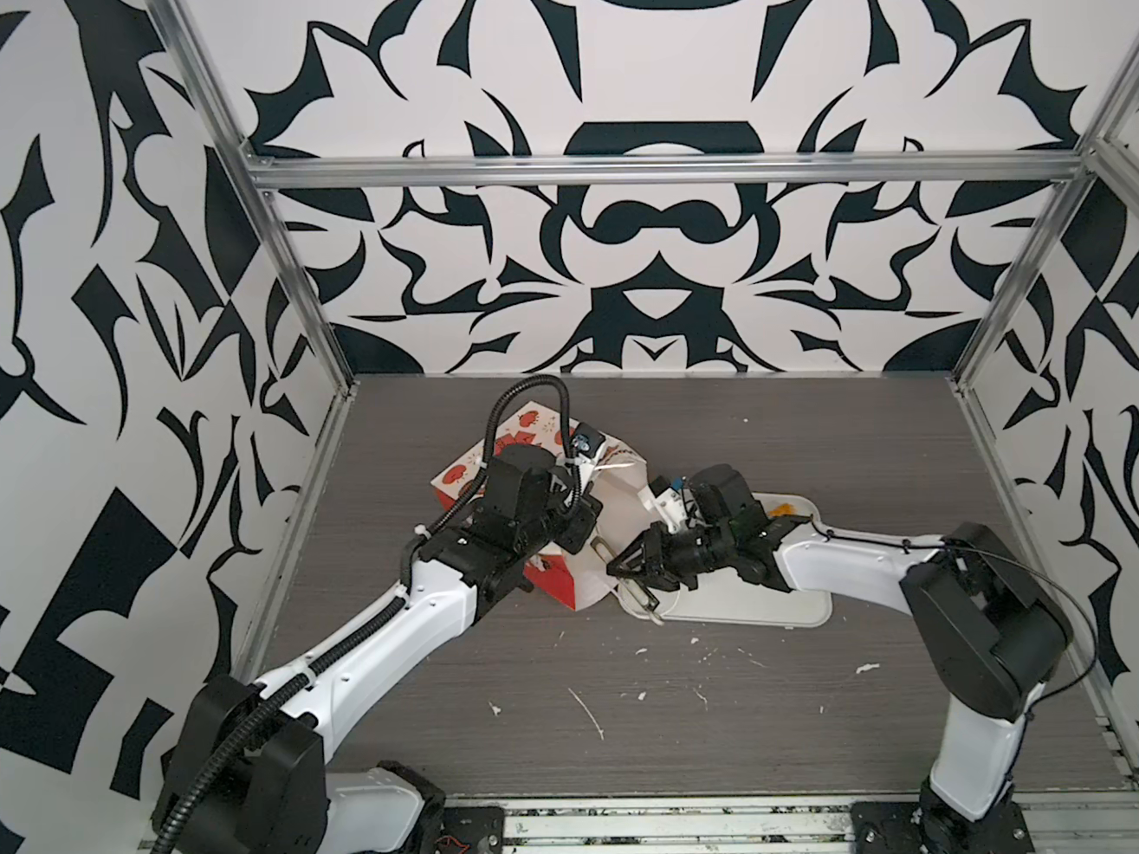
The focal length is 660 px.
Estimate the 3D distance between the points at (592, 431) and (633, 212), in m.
0.461
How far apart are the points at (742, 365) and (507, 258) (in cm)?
48.7
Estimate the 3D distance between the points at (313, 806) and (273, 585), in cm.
66.4
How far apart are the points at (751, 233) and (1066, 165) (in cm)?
45.3
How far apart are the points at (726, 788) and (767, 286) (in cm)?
77.0
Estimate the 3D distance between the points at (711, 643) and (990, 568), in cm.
45.8
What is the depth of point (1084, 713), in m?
0.864
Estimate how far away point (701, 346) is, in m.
1.225
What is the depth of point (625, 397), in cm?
126.5
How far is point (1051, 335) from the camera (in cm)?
103.9
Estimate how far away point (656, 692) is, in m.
0.863
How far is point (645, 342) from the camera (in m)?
1.229
